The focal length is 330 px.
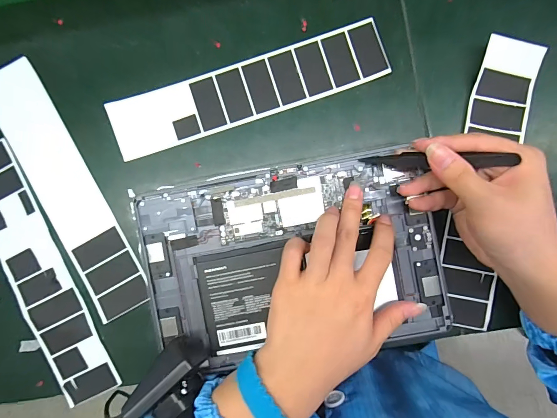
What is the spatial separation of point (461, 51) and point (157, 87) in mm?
290

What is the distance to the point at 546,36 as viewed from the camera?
307 millimetres

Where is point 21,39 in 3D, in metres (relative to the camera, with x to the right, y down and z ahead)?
(-0.255, -0.168, 0.326)

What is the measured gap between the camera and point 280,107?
1.044 feet

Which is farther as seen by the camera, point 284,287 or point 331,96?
point 331,96

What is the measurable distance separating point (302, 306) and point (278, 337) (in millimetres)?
30

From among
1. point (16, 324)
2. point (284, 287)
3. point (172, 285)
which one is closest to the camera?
point (284, 287)

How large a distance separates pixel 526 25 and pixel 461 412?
0.34 m

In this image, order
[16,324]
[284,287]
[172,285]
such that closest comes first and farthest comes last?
1. [284,287]
2. [172,285]
3. [16,324]

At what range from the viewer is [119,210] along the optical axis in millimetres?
320

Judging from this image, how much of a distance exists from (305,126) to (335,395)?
25.3 cm

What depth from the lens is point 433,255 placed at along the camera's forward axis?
0.29 metres

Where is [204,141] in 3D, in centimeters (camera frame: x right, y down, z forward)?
(-7.3, -6.6, 32.3)

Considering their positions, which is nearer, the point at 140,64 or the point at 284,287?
the point at 284,287

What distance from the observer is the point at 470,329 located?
1.037ft

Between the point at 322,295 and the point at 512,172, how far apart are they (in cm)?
16.5

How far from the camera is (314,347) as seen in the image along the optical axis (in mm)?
245

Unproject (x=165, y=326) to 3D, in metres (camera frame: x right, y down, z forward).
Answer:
(-0.103, 0.107, 0.298)

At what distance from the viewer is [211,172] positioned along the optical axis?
1.039 ft

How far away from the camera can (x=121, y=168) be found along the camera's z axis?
1.049 ft

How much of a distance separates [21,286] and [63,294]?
0.04m

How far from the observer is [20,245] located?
1.067 feet
